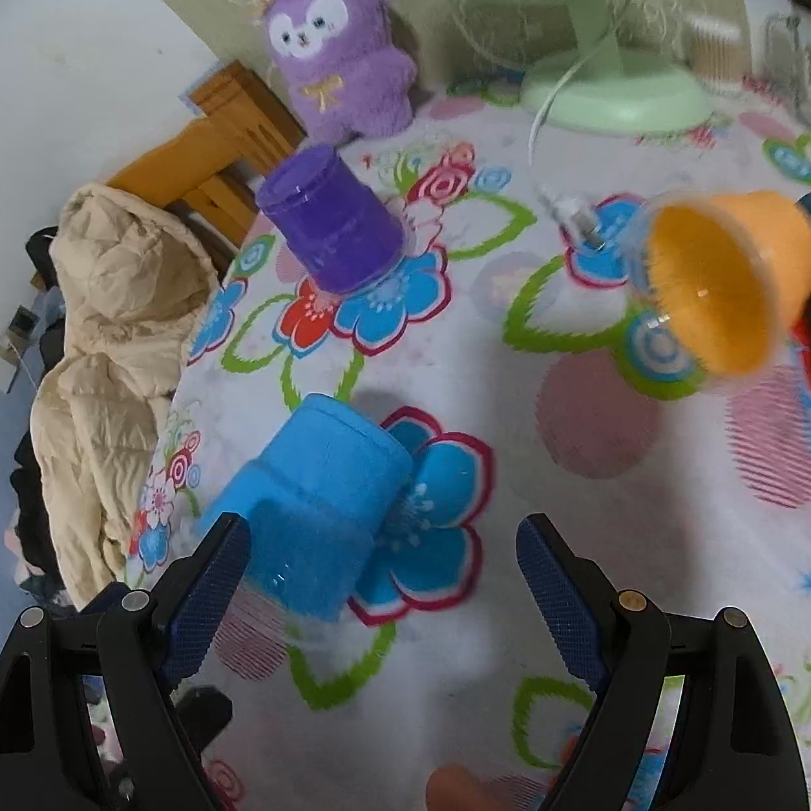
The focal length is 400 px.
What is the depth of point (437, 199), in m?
0.242
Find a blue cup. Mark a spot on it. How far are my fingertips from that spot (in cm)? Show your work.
Where the fingertips would meet: at (385, 522), depth ≈ 12.9 cm
Blue cup: at (315, 497), depth ≈ 13.3 cm
Ahead = object depth − fingertip depth = 13.3 − 12.9 = 0.4 cm
Right of the fingertips ≈ -2.4 cm
Down from the fingertips ≈ -0.8 cm
Distance = √(ahead² + right² + down²) = √(0.4² + (-2.4)² + (-0.8)²) = 2.6 cm
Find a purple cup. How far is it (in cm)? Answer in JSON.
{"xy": [337, 225], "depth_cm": 19.6}
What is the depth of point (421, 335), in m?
0.202
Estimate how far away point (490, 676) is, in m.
0.124
